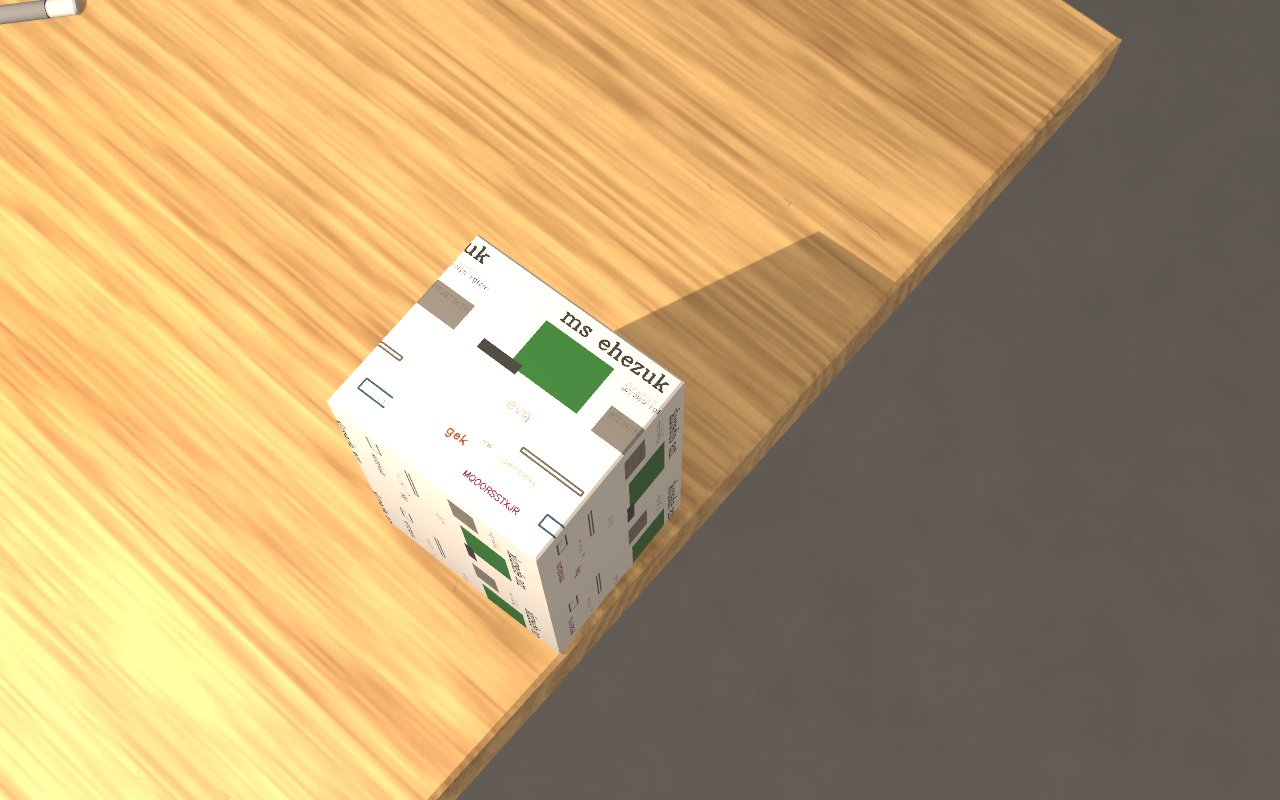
[request] From where the camera is, is the point at (586, 366) the more distant one compared to the point at (926, 179)? Answer yes or no.
[reply] No.
[request] the depth at the point at (557, 515)? Measure in mm. Answer in a sentence.
[reply] I'd estimate 451 millimeters.
[request] What is the distance between the camera and the box at (517, 440)? Measure in mm. Tell me briefly.
[reply] 459 millimeters from the camera.
[request] Would you say the point at (523, 613) is behind the point at (393, 425), depth-wise, from the camera's view? Answer yes or no.
[reply] Yes.
[request] Checking: how far is the point at (660, 721) from my camera right now? Measure in mm. Answer in a sentence.
[reply] That's 1282 millimeters.
[request] How far does the camera sit from the point at (452, 587)? Measure in mm. Answer in a sentence.
[reply] I'd estimate 563 millimeters.
